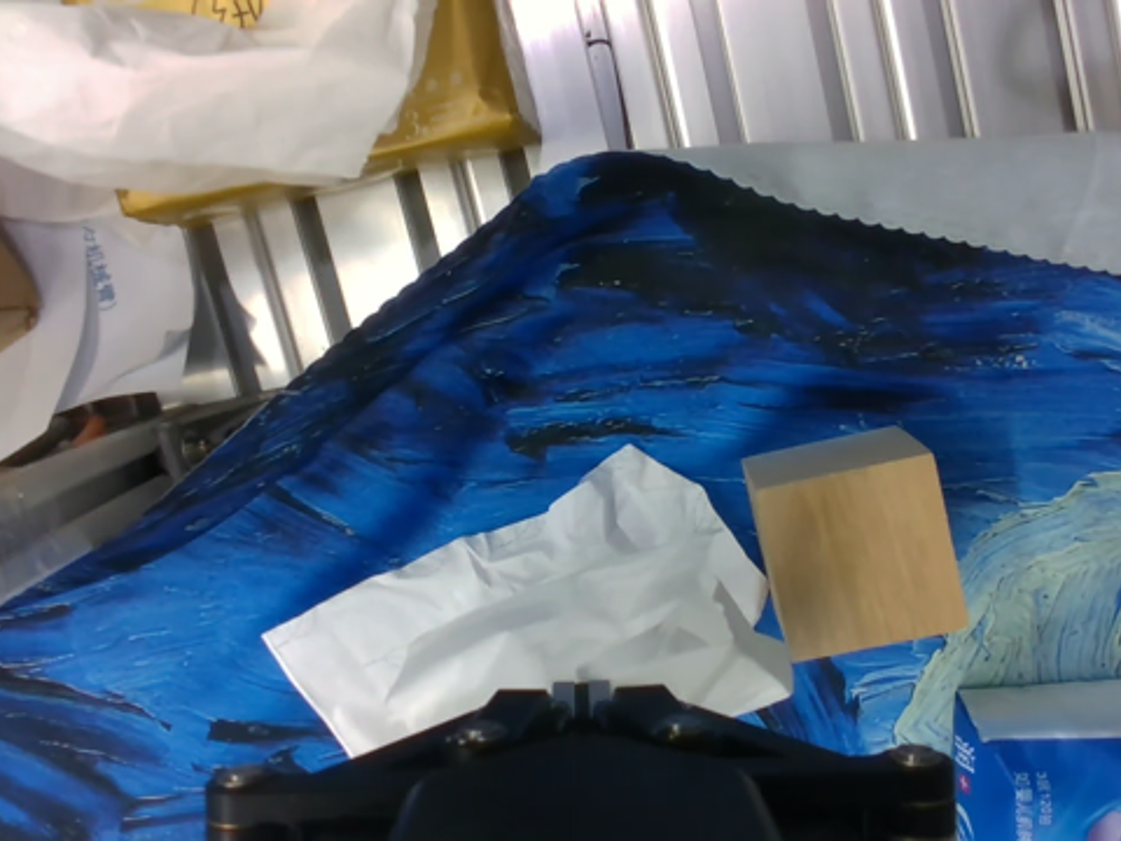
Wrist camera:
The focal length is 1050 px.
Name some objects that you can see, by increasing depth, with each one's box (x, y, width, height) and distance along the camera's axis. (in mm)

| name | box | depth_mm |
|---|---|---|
| cardboard box | [65, 0, 472, 224] | 331 |
| wooden block | [743, 428, 224, 233] | 344 |
| white paper sheet | [7, 217, 187, 194] | 389 |

